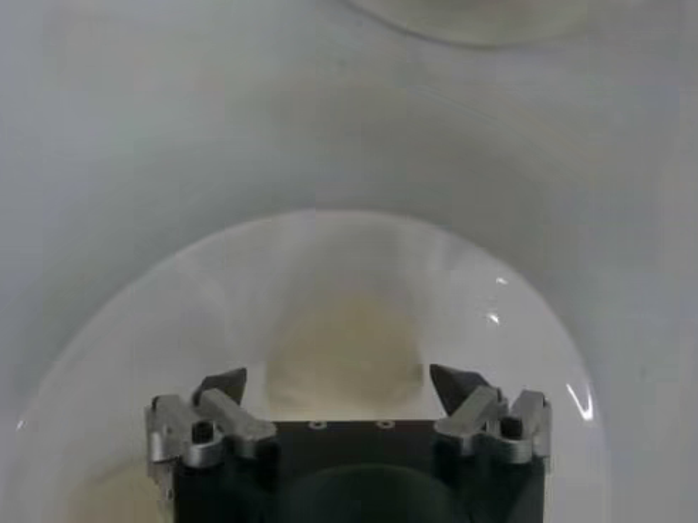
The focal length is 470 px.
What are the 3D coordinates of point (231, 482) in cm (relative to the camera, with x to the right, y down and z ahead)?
(-3.5, 6.6, 13.7)

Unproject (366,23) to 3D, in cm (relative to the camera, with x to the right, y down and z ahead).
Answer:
(0.8, -12.3, 24.5)

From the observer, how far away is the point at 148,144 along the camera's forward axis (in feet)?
0.724

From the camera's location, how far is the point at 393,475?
135 mm

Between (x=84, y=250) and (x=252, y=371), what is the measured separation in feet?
0.322

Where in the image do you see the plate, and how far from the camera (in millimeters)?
(181, 320), 218 millimeters

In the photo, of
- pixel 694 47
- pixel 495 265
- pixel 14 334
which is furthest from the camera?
pixel 694 47

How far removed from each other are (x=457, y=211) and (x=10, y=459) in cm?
24.9

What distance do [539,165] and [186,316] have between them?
20.5cm

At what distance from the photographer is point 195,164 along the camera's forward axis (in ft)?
0.741

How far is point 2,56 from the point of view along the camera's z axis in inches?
8.10

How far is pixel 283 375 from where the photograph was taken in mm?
234

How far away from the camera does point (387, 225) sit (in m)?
0.238

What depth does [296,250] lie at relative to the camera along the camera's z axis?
0.750 ft

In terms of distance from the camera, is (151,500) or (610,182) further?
(610,182)

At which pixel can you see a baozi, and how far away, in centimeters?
(340, 353), 24.1 centimeters

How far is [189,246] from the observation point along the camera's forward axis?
0.707 ft

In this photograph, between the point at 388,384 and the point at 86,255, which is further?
the point at 388,384

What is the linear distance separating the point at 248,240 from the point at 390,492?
0.437 ft
